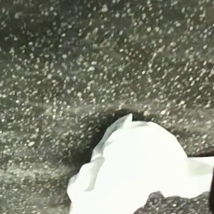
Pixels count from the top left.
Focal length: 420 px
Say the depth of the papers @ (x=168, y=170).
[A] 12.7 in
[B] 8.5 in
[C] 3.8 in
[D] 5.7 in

[A] 12.7 in

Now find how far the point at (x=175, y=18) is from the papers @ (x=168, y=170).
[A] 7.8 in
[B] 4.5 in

[B] 4.5 in

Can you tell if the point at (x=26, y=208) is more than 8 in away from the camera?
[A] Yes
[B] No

[A] Yes

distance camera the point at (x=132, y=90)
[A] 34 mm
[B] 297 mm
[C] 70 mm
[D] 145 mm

[B] 297 mm

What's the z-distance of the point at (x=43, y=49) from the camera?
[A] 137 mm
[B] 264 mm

[B] 264 mm

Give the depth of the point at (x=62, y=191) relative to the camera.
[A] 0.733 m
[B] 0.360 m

[B] 0.360 m

